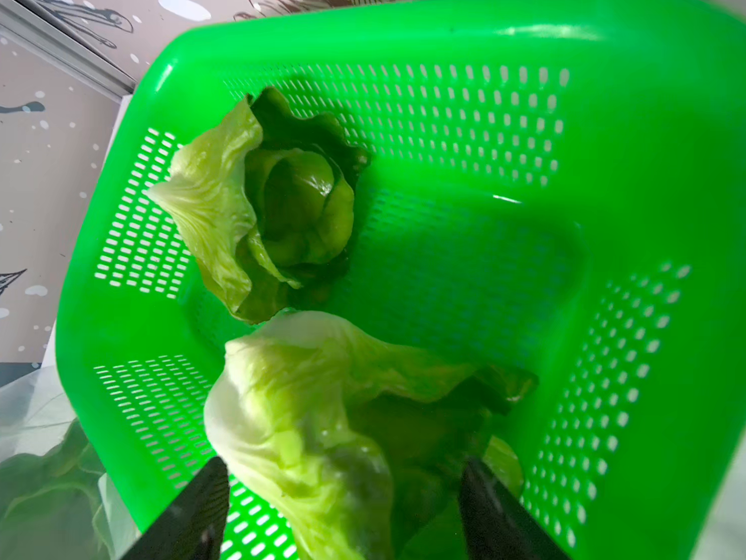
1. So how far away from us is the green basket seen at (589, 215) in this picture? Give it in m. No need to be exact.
~0.16 m
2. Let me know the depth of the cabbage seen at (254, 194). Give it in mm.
~179 mm
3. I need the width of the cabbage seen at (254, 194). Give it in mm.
~118 mm
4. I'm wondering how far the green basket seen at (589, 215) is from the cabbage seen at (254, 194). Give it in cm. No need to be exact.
~17 cm
